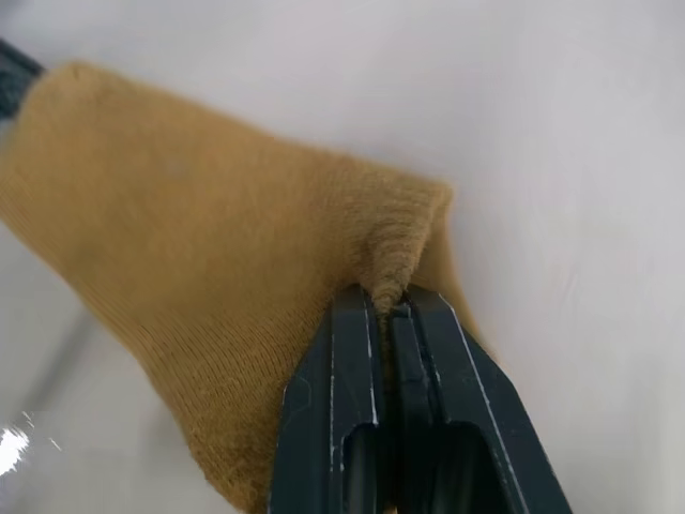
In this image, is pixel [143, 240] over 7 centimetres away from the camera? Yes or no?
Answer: yes
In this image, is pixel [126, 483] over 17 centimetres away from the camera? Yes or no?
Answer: no
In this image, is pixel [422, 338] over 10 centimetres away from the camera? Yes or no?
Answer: no
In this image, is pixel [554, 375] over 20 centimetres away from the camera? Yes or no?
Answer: no
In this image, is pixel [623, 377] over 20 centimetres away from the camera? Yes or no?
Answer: no
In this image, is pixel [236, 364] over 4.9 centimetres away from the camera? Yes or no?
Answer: yes
